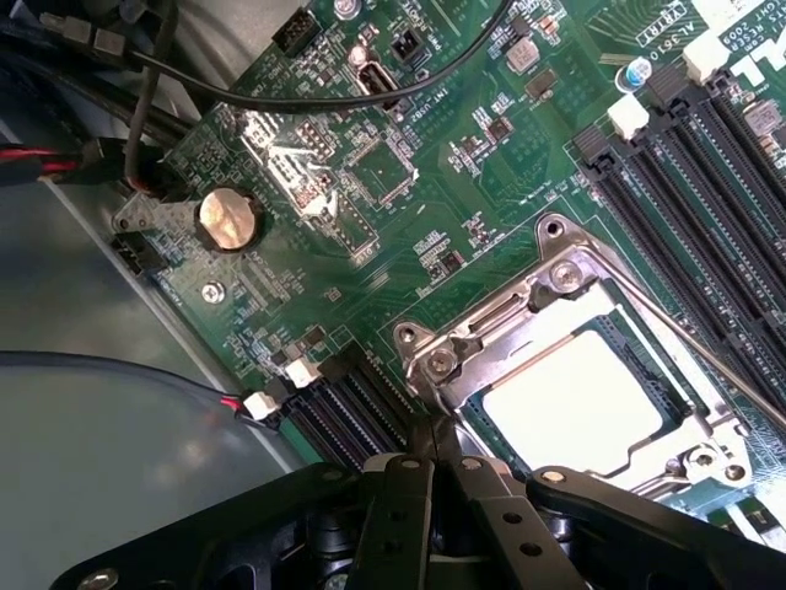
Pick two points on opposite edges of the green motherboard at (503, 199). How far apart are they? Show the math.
Physical span ≈ 19.1 cm
Opposite edges: (130, 199), (755, 199)
Span in the image = 755 - 130 = 625 px
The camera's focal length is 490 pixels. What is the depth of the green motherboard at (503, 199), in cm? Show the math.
Distance from the camera = focal length * physical span / span in the image = 490 * 19.1 / 625 = 15.0 cm
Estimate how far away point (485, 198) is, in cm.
14.3
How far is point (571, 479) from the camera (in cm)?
10.3
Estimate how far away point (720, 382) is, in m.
0.14
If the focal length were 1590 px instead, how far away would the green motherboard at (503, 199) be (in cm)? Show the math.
Distance from the camera = focal length * physical span / span in the image = 1590 * 19.1 / 625 = 48.6 cm
